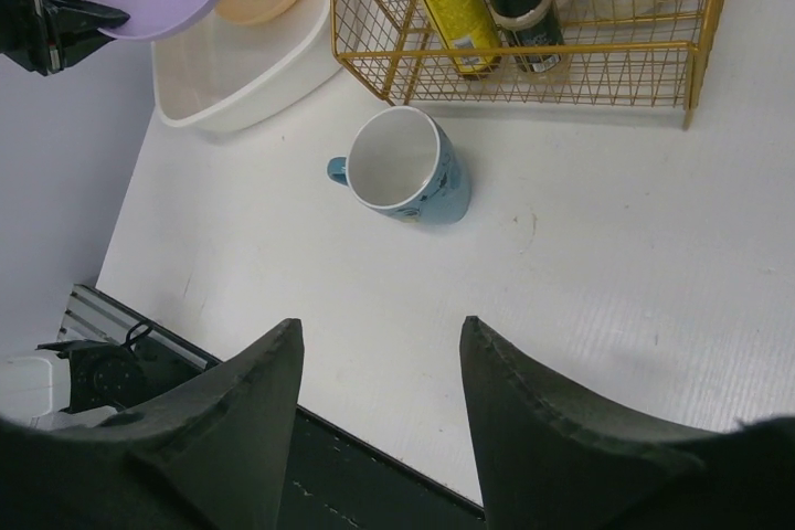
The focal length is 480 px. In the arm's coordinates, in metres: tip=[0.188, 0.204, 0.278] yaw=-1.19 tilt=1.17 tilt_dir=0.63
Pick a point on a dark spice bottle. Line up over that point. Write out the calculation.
Dark spice bottle: at (520, 24)
Going straight down, the gripper lands at: (559, 354)
Offset right in the picture: about 0.016 m, ignoring height (the point only appears left of the landing spot because of the viewpoint)
Offset up in the picture: about 0.211 m
Picture right, in the arm's axes = (cos(yaw), sin(yaw)) = (cos(-1.19), sin(-1.19)) = (0.372, -0.928)
Picture up, in the arm's axes = (-sin(yaw), cos(yaw)) = (0.928, 0.372)
Move = offset right * picture right + offset up * picture up = 0.016 * (0.372, -0.928) + 0.211 * (0.928, 0.372) = (0.202, 0.064) m
New position = tip + move = (0.188, 0.204) + (0.202, 0.064) = (0.390, 0.268) m
Length of the move = sqrt(0.202^2 + 0.064^2) = 0.212 m
Lined up already (within 0.02 m)? 0.212 >= 0.02, so no
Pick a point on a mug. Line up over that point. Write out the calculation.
Mug: at (403, 171)
Going straight down, the gripper lands at: (559, 354)
Offset right in the picture: about -0.115 m
Offset up in the picture: about 0.165 m
Picture right, in the arm's axes = (cos(yaw), sin(yaw)) = (cos(-1.19), sin(-1.19)) = (0.372, -0.928)
Picture up, in the arm's axes = (-sin(yaw), cos(yaw)) = (0.928, 0.372)
Move = offset right * picture right + offset up * picture up = -0.115 * (0.372, -0.928) + 0.165 * (0.928, 0.372) = (0.110, 0.168) m
New position = tip + move = (0.188, 0.204) + (0.110, 0.168) = (0.298, 0.372) m
Length of the move = sqrt(0.110^2 + 0.168^2) = 0.201 m
Lined up already (within 0.02 m)? 0.201 >= 0.02, so no
